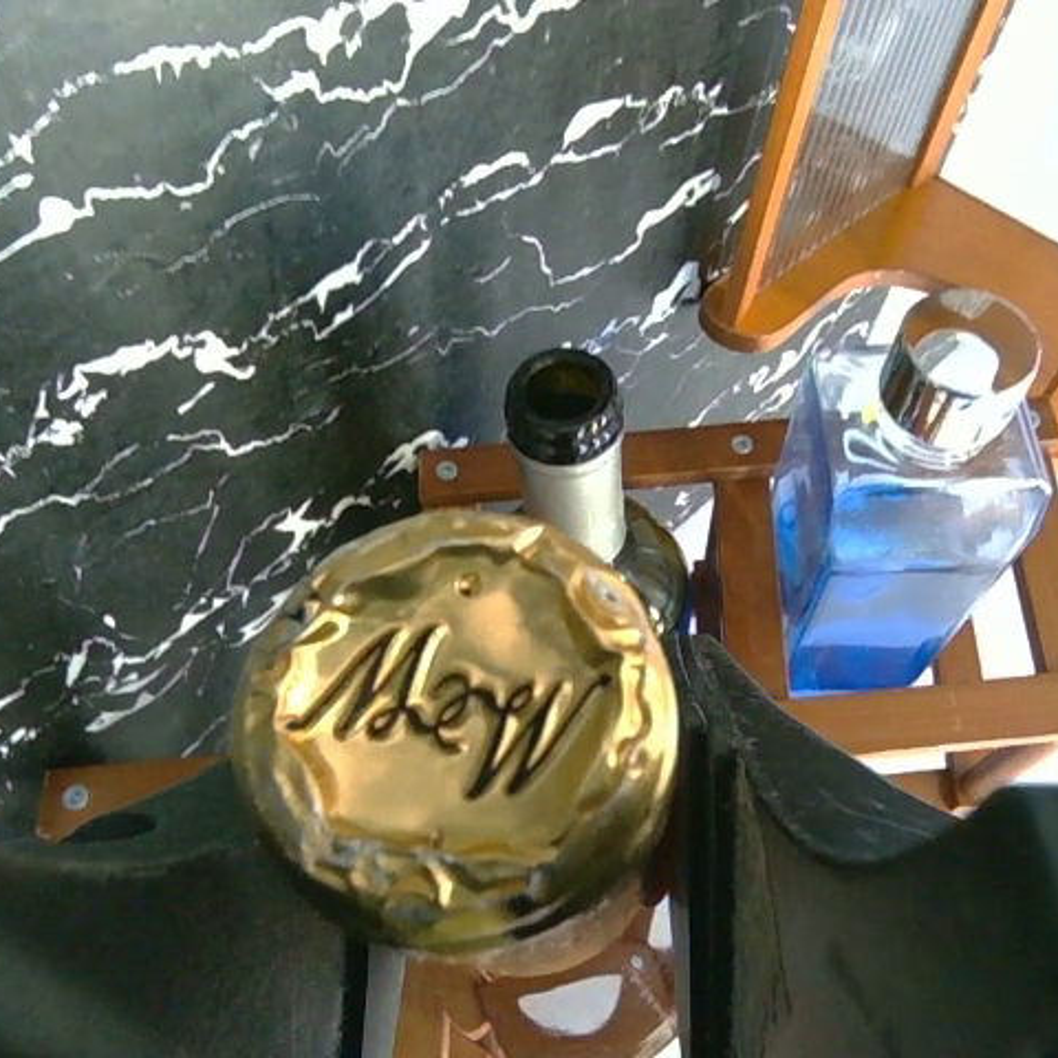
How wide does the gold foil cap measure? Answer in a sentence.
I'd estimate 34 millimeters.
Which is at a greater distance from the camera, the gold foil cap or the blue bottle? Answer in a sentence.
The farther one is the blue bottle.
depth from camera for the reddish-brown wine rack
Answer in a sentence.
That's 300 millimeters.
